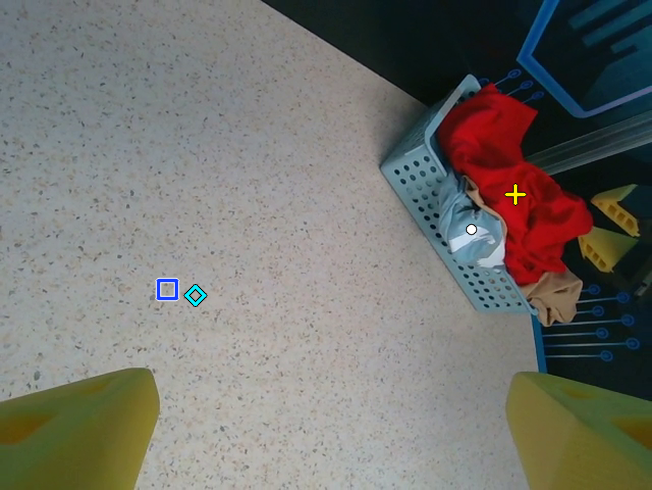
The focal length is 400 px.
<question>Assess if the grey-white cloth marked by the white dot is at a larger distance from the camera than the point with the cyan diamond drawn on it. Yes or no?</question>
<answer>Yes.</answer>
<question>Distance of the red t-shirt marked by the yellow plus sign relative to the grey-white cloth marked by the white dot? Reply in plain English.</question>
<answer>About 6.3 centimeters.</answer>
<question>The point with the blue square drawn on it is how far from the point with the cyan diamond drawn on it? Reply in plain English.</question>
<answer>Looks like 2.3 centimeters.</answer>
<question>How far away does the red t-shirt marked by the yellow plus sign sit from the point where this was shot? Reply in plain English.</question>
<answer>It's roughly 44.4 centimeters from the lens.</answer>
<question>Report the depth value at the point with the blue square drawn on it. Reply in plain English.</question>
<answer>Somewhere near 31.2 centimeters.</answer>
